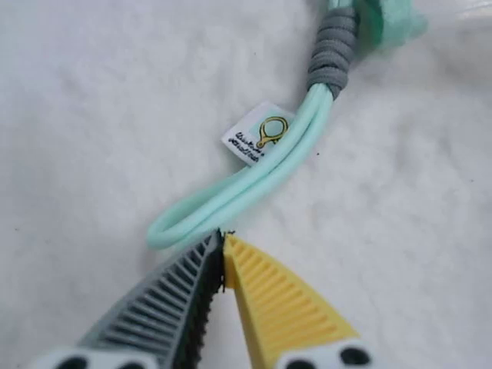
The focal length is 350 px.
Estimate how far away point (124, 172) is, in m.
0.17
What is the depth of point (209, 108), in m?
0.17
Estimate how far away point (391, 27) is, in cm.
15.9
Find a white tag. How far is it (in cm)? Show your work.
Pixel: (258, 134)
Endpoints: (234, 154), (282, 109)
Size in the image = sqrt((282 - 234)^2 + (154 - 109)^2) = 66 px
Physical size ≈ 3.2 cm
Distance = focal length * physical size / size in the image = 350 * 3.2 / 66 = 17.0 cm
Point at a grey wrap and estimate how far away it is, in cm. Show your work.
Pixel: (335, 50)
Endpoints: (314, 45), (353, 56)
Size in the image = sqrt((353 - 314)^2 + (56 - 45)^2) = 41 px
Physical size ≈ 1.9 cm
Distance = focal length * physical size / size in the image = 350 * 1.9 / 41 = 16.2 cm
